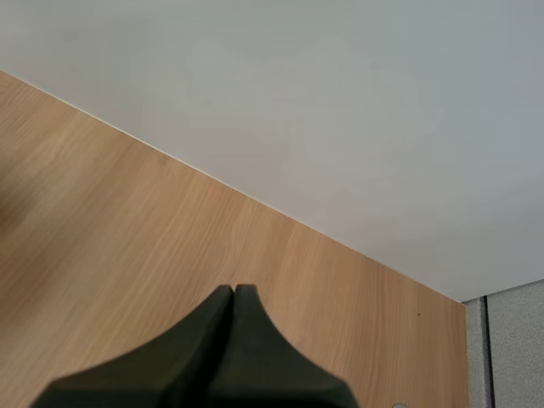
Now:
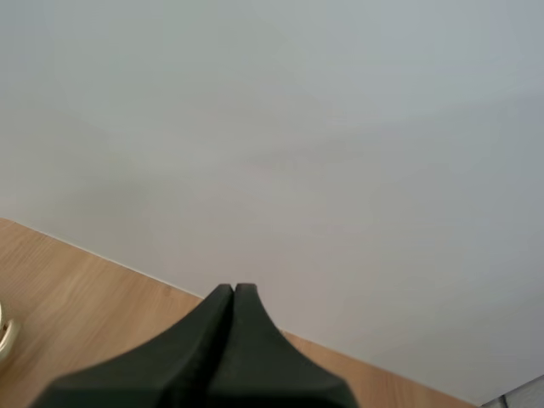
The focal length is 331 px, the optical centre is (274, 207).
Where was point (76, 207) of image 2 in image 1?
[56, 49]
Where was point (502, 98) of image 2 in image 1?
out of view
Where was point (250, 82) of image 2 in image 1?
out of view
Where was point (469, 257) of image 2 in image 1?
[506, 156]
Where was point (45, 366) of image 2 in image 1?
[36, 219]
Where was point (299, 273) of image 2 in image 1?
[308, 154]
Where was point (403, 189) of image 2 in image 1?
[456, 57]
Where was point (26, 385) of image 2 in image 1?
[19, 234]
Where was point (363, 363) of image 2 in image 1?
[357, 254]
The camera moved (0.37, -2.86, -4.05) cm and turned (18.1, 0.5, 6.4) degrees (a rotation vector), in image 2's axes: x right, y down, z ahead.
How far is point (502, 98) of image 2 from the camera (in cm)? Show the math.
Same point in image 1: out of view, so can't triangulate
Estimated depth ≈ 25.6 cm
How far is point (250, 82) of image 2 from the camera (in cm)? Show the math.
Same point in image 1: out of view, so can't triangulate
Estimated depth ≈ 29.0 cm
